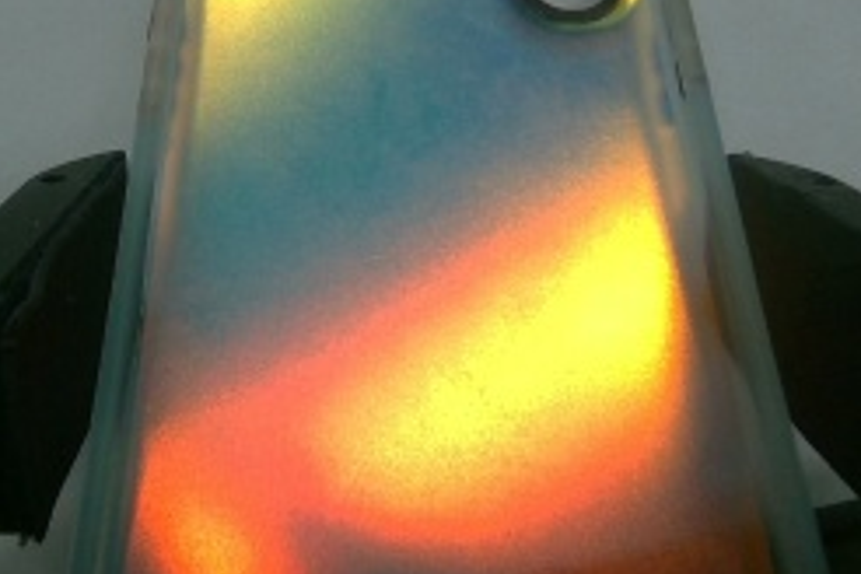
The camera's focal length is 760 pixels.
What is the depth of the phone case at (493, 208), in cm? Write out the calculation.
Actual size ≈ 7.1 cm
Opposite edges: (127, 208), (733, 208)
Size in the image = 733 - 127 = 606 px
Depth = focal length * actual size / size in the image = 760 * 7.1 / 606 = 8.9 cm
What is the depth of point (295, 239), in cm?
8.7
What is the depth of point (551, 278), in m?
0.085
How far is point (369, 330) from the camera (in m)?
0.084
